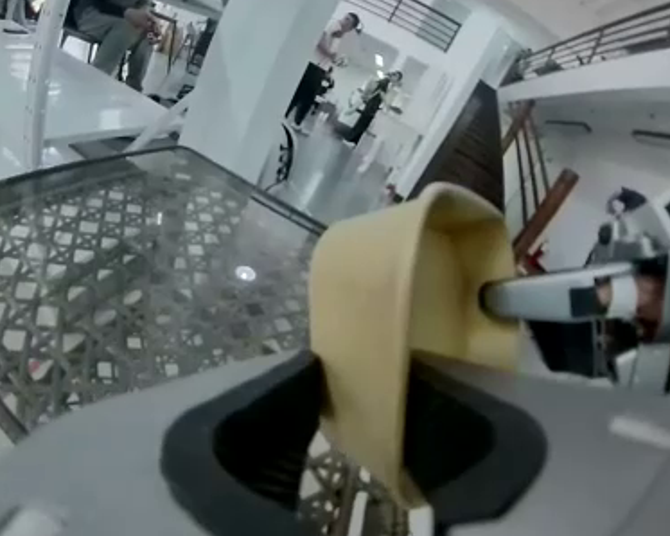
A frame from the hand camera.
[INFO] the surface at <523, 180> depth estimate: 296 centimetres
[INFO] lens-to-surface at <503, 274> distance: 17 centimetres
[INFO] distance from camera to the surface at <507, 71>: 423 centimetres
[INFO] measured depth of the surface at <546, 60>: 321 centimetres
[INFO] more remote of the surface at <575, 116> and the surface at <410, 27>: the surface at <410, 27>
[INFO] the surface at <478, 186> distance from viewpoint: 303 centimetres
